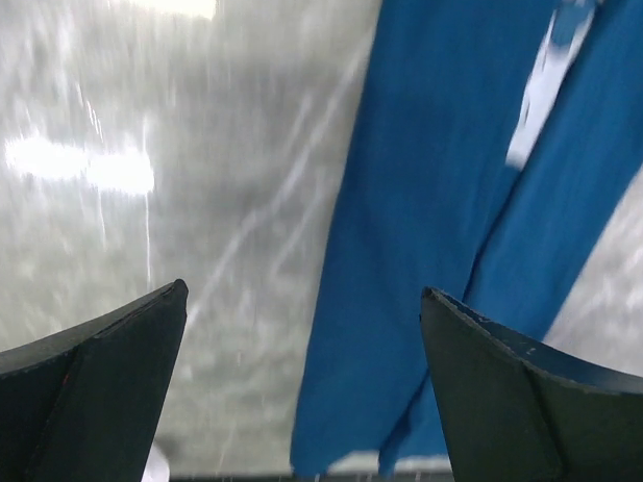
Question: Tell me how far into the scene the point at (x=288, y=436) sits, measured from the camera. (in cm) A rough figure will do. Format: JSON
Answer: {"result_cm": 32}

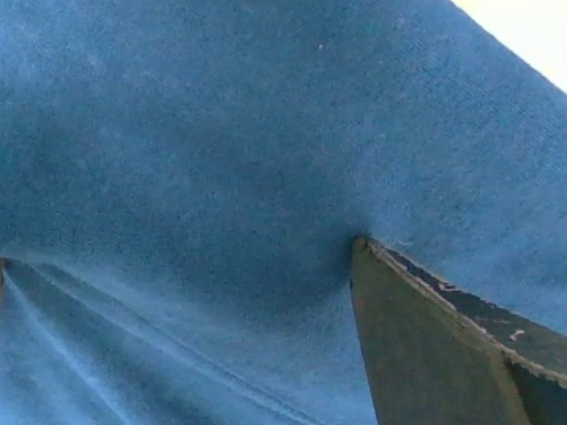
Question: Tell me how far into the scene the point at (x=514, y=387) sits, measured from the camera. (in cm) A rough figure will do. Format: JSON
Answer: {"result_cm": 8}

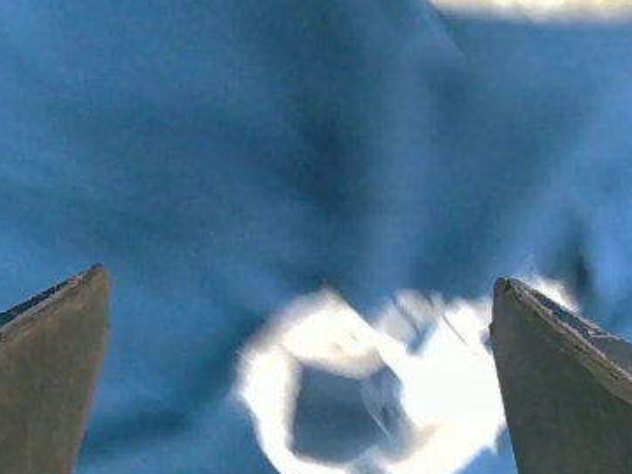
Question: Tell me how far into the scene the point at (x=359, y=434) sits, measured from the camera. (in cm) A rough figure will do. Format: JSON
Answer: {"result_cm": 27}

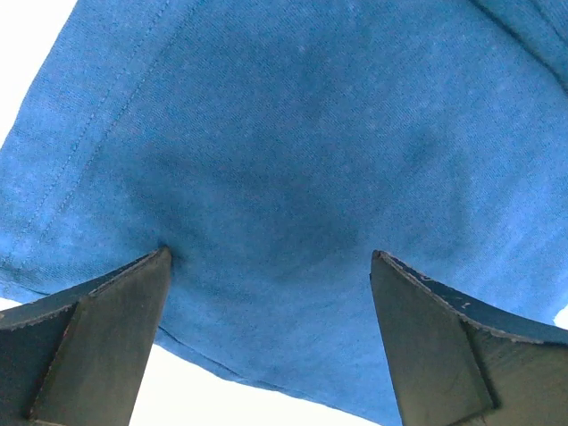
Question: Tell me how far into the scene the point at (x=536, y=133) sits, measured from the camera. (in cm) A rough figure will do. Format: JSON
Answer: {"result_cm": 14}

